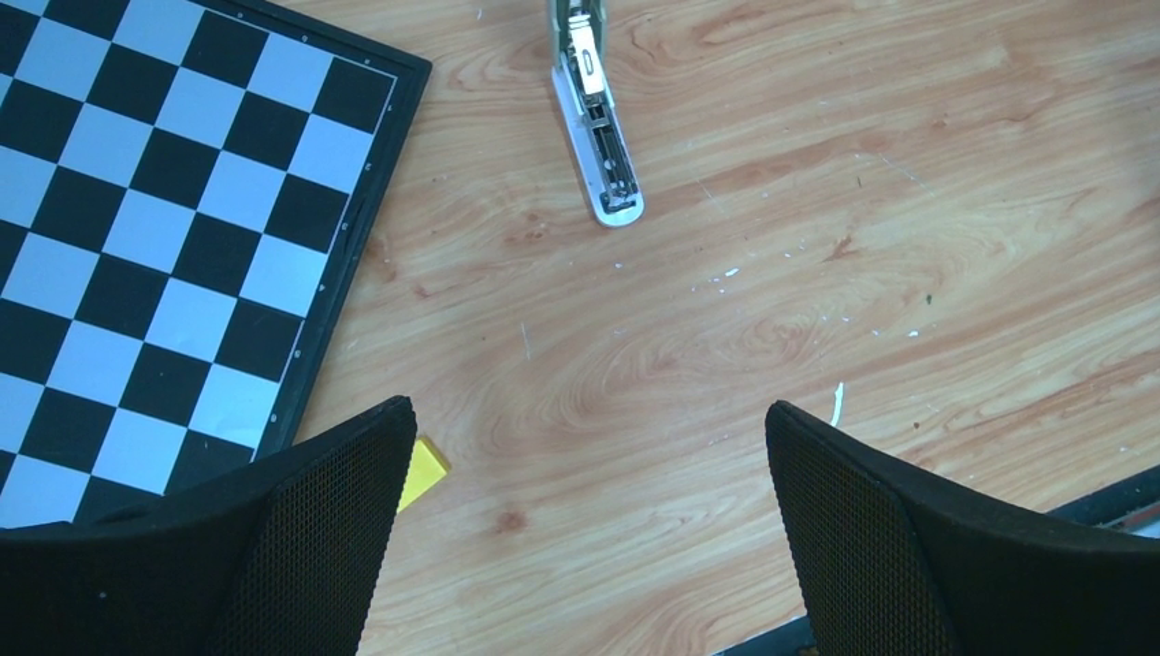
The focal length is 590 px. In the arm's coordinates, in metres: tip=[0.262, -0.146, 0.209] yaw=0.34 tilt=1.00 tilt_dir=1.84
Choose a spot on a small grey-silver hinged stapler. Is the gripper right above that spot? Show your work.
Small grey-silver hinged stapler: pixel (598, 135)
Where the gripper would land: (553, 405)
Offset right in the image ≈ 0.021 m
Offset up in the image ≈ 0.152 m
Image right, in the arm's axes = (cos(yaw), sin(yaw)) = (cos(0.34), sin(0.34)) = (0.943, 0.333)
Image up, in the arm's axes = (-sin(yaw), cos(yaw)) = (-0.333, 0.943)
Move = offset right × image right + offset up × image up = 0.021 × (0.943, 0.333) + 0.152 × (-0.333, 0.943) = (-0.031, 0.150) m
New position = tip + move = (0.262, -0.146) + (-0.031, 0.150) = (0.231, 0.004) m
Distance to move = √((-0.031)² + 0.150²) = 0.153 m
Lined up (within 0.02 m)? 0.153 ≥ 0.02, so no
